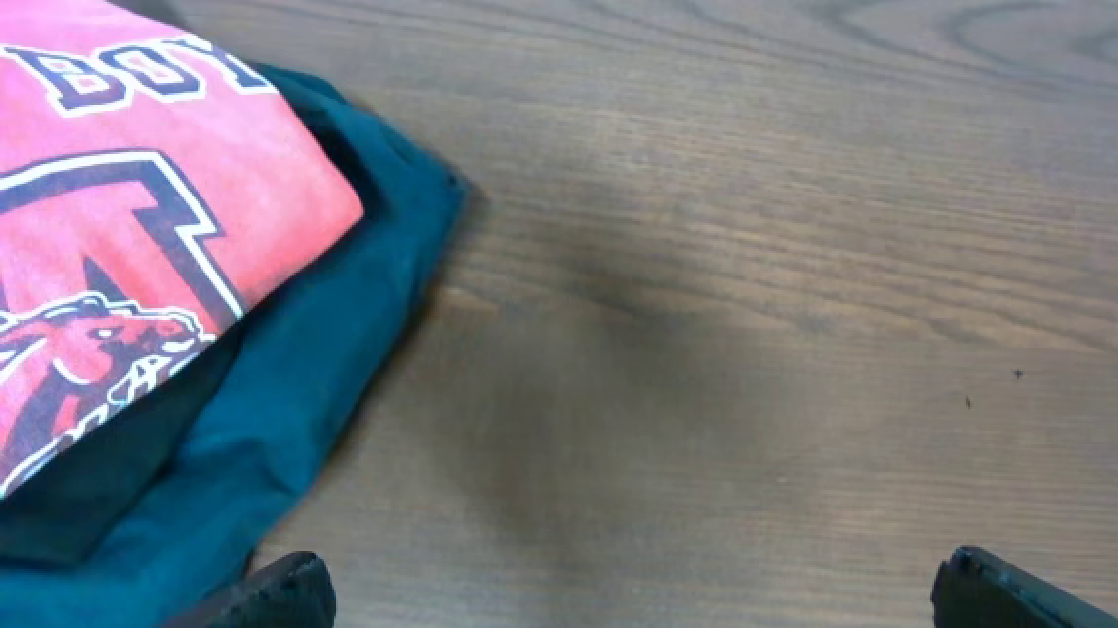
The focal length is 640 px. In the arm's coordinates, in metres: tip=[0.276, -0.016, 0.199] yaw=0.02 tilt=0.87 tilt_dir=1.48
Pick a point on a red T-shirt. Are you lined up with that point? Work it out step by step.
Red T-shirt: at (178, 198)
Spot straight below the gripper: (570, 613)
Error right in the picture ≈ -0.132 m
Error up in the picture ≈ 0.114 m
Picture right, in the arm's axes = (cos(yaw), sin(yaw)) = (cos(0.02), sin(0.02)) = (1.000, 0.020)
Picture up, in the arm's axes = (-sin(yaw), cos(yaw)) = (-0.020, 1.000)
Move = error right × picture right + error up × picture up = -0.132 × (1.000, 0.020) + 0.114 × (-0.020, 1.000) = (-0.134, 0.111) m
Target = tip + move = (0.276, -0.016) + (-0.134, 0.111) = (0.142, 0.095) m
Distance to move = √((-0.134)² + 0.111²) = 0.174 m
Lined up (within 0.02 m)? 0.174 ≥ 0.02, so no
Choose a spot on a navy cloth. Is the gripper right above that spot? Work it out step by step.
Navy cloth: at (322, 328)
Spot straight below the gripper: (570, 613)
Error right in the picture ≈ -0.108 m
Error up in the picture ≈ 0.105 m
Picture right, in the arm's axes = (cos(yaw), sin(yaw)) = (cos(0.02), sin(0.02)) = (1.000, 0.020)
Picture up, in the arm's axes = (-sin(yaw), cos(yaw)) = (-0.020, 1.000)
Move = error right × picture right + error up × picture up = -0.108 × (1.000, 0.020) + 0.105 × (-0.020, 1.000) = (-0.110, 0.103) m
Target = tip + move = (0.276, -0.016) + (-0.110, 0.103) = (0.166, 0.087) m
Distance to move = √((-0.110)² + 0.103²) = 0.151 m
Lined up (within 0.02 m)? 0.151 ≥ 0.02, so no
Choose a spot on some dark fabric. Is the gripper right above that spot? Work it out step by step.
Dark fabric: at (68, 504)
Spot straight below the gripper: (570, 613)
Error right in the picture ≈ -0.170 m
Error up in the picture ≈ 0.029 m
Picture right, in the arm's axes = (cos(yaw), sin(yaw)) = (cos(0.02), sin(0.02)) = (1.000, 0.020)
Picture up, in the arm's axes = (-sin(yaw), cos(yaw)) = (-0.020, 1.000)
Move = error right × picture right + error up × picture up = -0.170 × (1.000, 0.020) + 0.029 × (-0.020, 1.000) = (-0.171, 0.026) m
Target = tip + move = (0.276, -0.016) + (-0.171, 0.026) = (0.105, 0.010) m
Distance to move = √((-0.171)² + 0.026²) = 0.173 m
Lined up (within 0.02 m)? 0.173 ≥ 0.02, so no
